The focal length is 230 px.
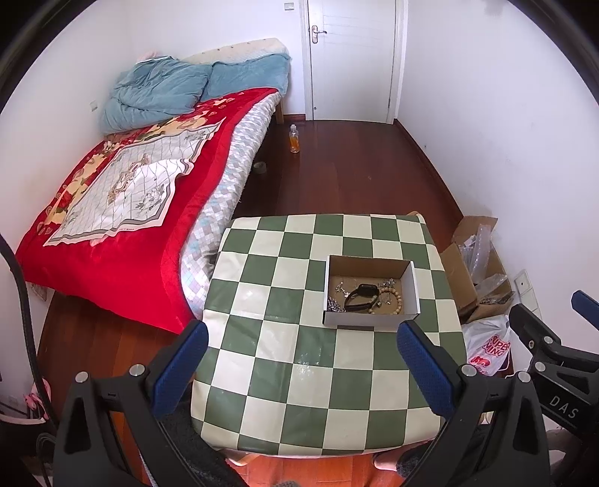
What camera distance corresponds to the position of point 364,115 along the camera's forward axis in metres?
2.020

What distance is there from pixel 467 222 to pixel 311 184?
95.4 centimetres

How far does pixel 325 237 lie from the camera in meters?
0.576

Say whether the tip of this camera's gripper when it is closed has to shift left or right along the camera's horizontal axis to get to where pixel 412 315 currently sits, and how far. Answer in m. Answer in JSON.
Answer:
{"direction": "right", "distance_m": 0.205}

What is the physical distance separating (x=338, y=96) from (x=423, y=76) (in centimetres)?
89.3

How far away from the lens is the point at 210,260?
1.865ft

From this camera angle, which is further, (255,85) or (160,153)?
(255,85)

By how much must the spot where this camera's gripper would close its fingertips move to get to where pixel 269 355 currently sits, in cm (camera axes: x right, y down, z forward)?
(-6.0, 16.0, 27.8)

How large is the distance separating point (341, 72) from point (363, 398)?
7.796ft

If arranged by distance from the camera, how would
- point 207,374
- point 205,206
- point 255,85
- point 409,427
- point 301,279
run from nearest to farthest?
point 409,427 < point 207,374 < point 301,279 < point 205,206 < point 255,85

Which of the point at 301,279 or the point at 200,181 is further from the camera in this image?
the point at 200,181

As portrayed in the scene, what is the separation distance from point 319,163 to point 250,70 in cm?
107.2

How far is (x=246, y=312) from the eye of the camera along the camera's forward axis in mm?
465

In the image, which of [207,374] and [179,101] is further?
[179,101]

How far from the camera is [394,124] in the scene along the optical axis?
6.734ft

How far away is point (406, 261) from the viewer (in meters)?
0.441

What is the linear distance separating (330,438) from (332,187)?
52.50 inches

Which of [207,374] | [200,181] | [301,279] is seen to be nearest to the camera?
[207,374]

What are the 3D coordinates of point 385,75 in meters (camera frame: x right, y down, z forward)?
(0.810, -1.718, 1.599)

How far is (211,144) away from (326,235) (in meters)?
0.659

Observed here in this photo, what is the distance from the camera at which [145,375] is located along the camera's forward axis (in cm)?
6.3

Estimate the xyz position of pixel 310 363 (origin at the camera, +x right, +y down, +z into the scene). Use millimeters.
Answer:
(18, 205, 397)

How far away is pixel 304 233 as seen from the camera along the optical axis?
585 millimetres

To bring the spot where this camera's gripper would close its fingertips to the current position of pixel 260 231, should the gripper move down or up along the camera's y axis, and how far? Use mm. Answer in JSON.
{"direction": "up", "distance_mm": 94}

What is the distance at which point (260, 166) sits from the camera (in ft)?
4.938

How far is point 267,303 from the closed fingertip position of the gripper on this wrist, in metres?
0.359

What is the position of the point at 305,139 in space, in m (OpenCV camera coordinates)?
(0.043, -0.996, 1.827)
